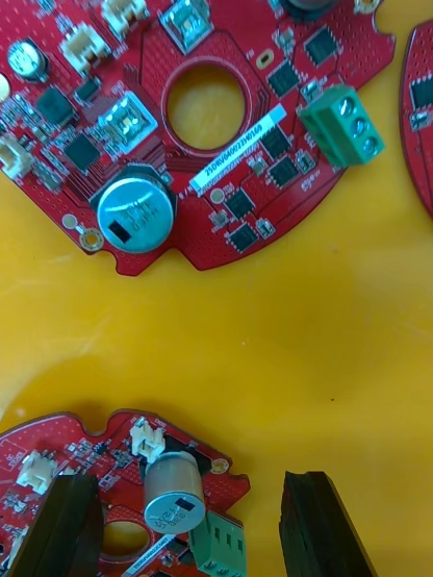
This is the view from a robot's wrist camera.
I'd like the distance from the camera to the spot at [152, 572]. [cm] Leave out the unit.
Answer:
13.6
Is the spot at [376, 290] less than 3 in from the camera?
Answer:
No.
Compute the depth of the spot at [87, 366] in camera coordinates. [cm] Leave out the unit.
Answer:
11.9
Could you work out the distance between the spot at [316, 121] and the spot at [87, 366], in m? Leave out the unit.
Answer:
0.090
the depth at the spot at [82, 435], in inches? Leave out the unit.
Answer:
4.4
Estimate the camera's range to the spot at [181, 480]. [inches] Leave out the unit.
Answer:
4.2
